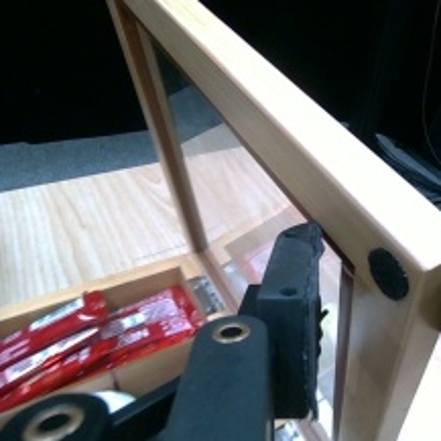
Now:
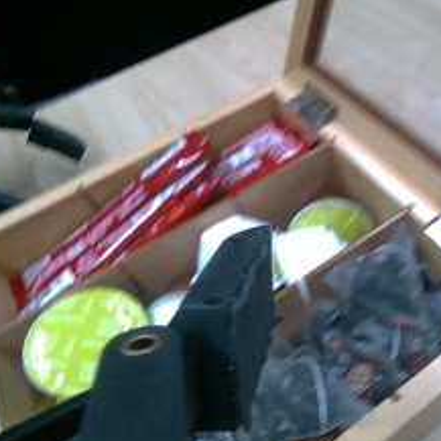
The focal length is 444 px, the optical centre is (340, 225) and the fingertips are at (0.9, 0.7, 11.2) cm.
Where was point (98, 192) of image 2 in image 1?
out of view
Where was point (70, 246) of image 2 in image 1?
out of view
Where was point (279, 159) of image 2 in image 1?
[168, 331]
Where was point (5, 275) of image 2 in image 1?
out of view
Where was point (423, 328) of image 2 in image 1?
out of view
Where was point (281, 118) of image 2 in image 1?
[180, 289]
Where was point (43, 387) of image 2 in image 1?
out of view
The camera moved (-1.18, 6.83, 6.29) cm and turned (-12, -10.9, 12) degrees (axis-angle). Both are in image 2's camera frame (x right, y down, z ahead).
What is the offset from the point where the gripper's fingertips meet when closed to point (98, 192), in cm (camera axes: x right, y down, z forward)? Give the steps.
Same point in image 1: out of view, so can't triangulate
Depth by eye ≈ 27.0 cm
Right of the camera ≈ -14.9 cm
Down from the camera ≈ -2.0 cm
Offset = (right, down, depth) - fingertips = (-14.9, -2.0, 27.0) - (0.9, 0.7, 11.2) = (-15.8, -2.7, 15.8) cm
Between the fingers? no
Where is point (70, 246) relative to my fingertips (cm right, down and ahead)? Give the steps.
Same point in image 1: out of view, so can't triangulate
Depth by eye ≈ 26.3 cm
Right of the camera ≈ -16.2 cm
Down from the camera ≈ 1.3 cm
Offset = (right, down, depth) - fingertips = (-16.2, 1.3, 26.3) - (0.9, 0.7, 11.2) = (-17.1, 0.6, 15.1) cm
Between the fingers? no
